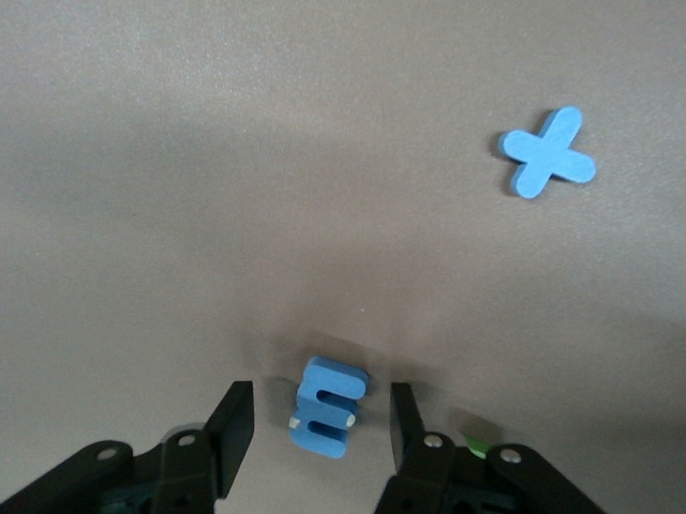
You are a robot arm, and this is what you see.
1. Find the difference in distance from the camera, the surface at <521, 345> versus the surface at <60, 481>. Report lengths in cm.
5
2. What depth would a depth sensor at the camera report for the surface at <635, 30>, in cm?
12
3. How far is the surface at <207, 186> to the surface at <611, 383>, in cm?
16
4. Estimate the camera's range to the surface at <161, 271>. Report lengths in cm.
16
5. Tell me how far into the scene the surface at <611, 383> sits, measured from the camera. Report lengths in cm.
15
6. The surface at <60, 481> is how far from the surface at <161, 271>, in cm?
8
